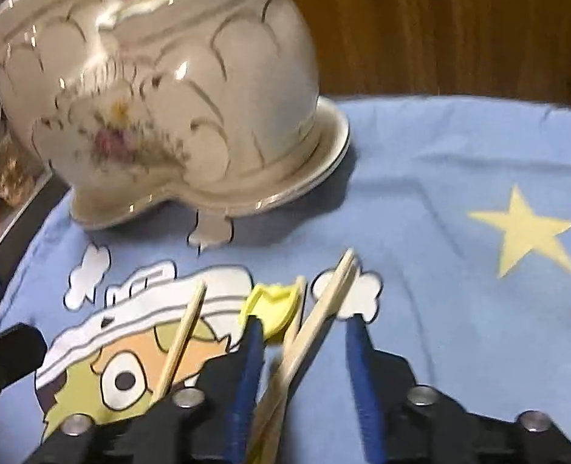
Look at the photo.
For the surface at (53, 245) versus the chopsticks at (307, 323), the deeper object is the surface at (53, 245).
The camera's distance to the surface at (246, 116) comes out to 14cm.
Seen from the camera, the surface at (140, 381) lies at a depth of 15cm.
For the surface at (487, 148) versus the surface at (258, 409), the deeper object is the surface at (487, 148).
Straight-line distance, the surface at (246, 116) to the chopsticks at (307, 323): 8cm.
